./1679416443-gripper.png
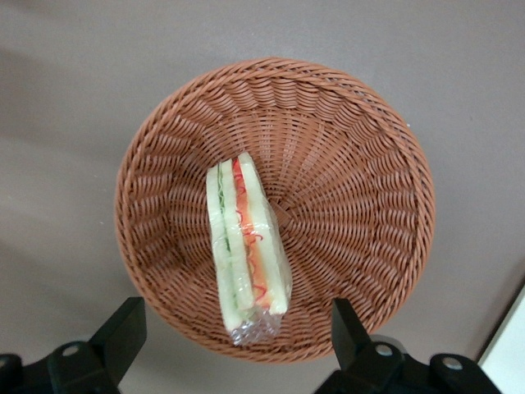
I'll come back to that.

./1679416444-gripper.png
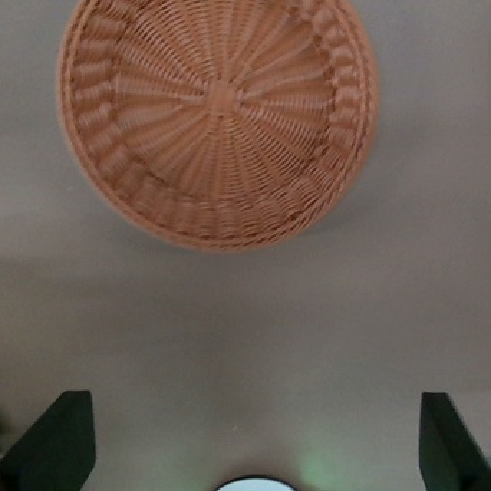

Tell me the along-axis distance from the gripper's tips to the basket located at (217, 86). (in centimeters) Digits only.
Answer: 40.7
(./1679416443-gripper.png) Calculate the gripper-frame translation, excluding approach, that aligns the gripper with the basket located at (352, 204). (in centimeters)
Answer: right: 10.2, up: 2.2
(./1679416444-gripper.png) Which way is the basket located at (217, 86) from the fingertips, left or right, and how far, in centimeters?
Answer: left: 6.9
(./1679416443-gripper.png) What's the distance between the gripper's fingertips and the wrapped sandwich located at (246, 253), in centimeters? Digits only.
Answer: 8.7
